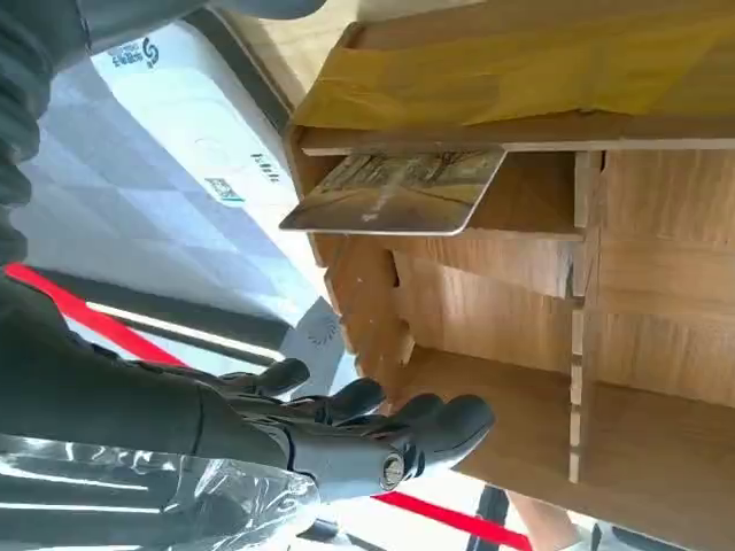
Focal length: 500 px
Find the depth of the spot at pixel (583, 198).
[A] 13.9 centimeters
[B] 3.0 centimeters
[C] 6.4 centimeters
A

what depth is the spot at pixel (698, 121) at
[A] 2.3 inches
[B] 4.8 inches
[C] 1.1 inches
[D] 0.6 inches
B

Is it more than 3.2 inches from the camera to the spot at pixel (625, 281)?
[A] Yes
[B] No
A

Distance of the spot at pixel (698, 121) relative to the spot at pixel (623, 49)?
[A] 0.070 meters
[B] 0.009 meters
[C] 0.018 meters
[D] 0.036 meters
D

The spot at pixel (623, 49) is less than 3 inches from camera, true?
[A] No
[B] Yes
A

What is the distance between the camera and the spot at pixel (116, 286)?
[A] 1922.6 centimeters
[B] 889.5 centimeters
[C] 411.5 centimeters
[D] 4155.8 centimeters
C

